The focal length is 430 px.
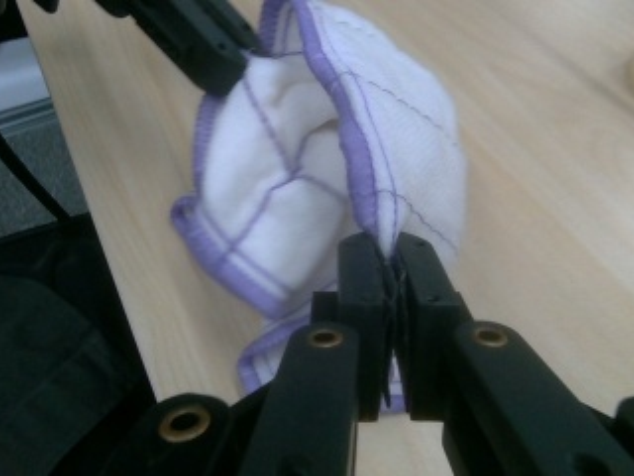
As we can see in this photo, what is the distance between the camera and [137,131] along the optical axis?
0.227 meters

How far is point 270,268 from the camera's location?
0.426 feet

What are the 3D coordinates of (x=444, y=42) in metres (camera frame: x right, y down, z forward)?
(0.083, -0.127, 0.276)

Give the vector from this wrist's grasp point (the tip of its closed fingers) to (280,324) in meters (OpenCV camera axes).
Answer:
(-0.026, 0.020, 0.024)

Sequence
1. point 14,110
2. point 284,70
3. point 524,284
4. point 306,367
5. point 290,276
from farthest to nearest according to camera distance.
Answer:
point 14,110
point 524,284
point 284,70
point 290,276
point 306,367

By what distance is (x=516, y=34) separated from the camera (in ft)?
0.930

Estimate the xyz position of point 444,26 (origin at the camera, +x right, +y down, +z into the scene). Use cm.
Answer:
(8.7, -14.3, 28.6)

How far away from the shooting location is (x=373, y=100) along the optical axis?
0.117 m

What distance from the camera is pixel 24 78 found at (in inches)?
43.18

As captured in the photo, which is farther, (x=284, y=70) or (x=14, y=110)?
(x=14, y=110)

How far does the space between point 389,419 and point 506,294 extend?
0.073 meters

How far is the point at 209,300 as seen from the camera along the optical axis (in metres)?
0.176

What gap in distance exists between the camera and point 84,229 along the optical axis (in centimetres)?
34.8

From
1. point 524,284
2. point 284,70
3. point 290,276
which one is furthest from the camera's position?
point 524,284

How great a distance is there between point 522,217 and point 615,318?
0.190ft

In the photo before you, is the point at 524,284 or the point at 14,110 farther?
the point at 14,110

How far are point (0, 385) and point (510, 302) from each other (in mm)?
255

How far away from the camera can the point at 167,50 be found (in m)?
0.160

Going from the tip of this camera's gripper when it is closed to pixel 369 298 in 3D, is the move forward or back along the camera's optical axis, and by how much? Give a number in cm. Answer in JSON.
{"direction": "back", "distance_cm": 3.5}

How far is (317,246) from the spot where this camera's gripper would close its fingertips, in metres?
0.026

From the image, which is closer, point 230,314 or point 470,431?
point 470,431

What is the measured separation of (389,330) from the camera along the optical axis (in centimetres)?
8.2

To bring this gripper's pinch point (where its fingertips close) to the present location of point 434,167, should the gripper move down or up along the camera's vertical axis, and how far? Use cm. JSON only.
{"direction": "up", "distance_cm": 3.0}

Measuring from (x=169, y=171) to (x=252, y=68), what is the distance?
78 mm

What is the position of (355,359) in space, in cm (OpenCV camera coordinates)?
(0.6, 1.8, 6.4)

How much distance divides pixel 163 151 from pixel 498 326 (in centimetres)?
19.2

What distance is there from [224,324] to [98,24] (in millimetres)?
224
